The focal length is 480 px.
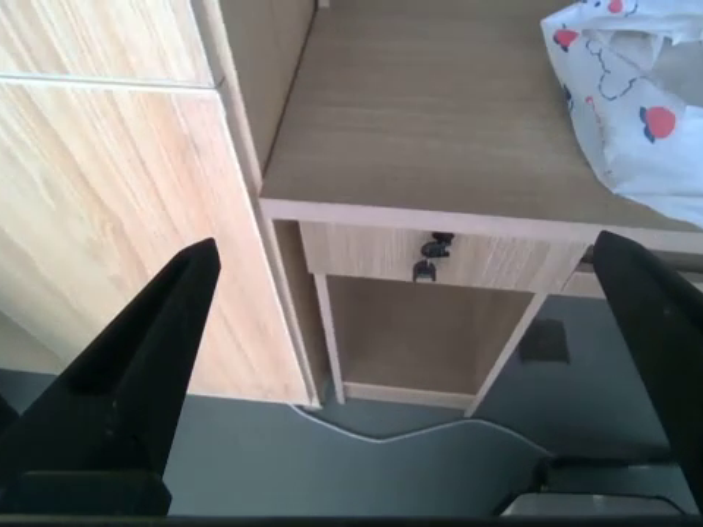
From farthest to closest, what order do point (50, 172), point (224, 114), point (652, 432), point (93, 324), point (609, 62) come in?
point (652, 432)
point (93, 324)
point (50, 172)
point (609, 62)
point (224, 114)

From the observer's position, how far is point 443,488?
37.71 inches

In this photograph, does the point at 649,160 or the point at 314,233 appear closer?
the point at 649,160

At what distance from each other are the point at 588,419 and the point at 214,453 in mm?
795

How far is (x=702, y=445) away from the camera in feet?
0.282

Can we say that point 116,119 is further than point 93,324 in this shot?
No

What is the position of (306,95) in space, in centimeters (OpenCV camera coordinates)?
(-4.9, -18.0, 52.9)

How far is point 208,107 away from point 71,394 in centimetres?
33.4

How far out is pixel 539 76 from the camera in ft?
1.787

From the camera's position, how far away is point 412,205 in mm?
439

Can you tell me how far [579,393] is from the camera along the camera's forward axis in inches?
41.63

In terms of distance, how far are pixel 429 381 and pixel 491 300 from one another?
8.22 inches

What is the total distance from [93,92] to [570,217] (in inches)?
15.97

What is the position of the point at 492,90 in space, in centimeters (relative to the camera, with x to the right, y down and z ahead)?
(15.3, -18.9, 53.2)

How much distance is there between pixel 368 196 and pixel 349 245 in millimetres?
85

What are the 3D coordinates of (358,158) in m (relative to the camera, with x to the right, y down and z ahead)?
(0.006, -0.101, 0.474)

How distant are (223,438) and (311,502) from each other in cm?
23.1

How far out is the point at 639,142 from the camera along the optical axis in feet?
1.309

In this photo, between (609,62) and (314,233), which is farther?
(314,233)

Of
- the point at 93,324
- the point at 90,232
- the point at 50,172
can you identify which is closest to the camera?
the point at 50,172

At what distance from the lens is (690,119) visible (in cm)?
36.4

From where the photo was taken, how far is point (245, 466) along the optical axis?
995 millimetres

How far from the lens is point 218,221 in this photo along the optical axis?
49.5 cm
